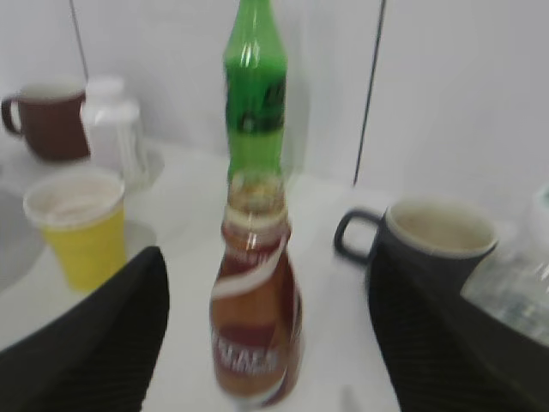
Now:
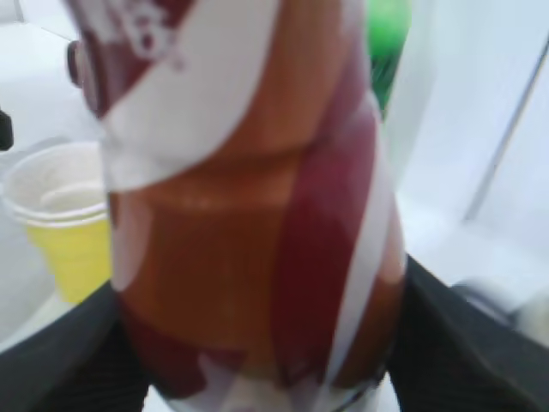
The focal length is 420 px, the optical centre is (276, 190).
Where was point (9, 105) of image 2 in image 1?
out of view
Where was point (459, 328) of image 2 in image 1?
on the gripper
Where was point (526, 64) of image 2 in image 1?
[354, 144]
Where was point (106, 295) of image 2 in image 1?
on the gripper
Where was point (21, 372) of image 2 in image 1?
on the gripper
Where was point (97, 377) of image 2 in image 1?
on the gripper
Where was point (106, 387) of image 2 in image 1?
on the gripper
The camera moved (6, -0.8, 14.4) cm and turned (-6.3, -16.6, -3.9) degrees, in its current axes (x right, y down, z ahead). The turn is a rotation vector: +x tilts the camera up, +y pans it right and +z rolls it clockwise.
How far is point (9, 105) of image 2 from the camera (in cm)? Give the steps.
Match in image 1: out of view, so can't triangulate
Depth by eye: about 45.7 cm
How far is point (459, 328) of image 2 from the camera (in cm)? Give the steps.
Match in image 1: it moves with the camera, so can't triangulate
Depth by eye: about 7.8 cm
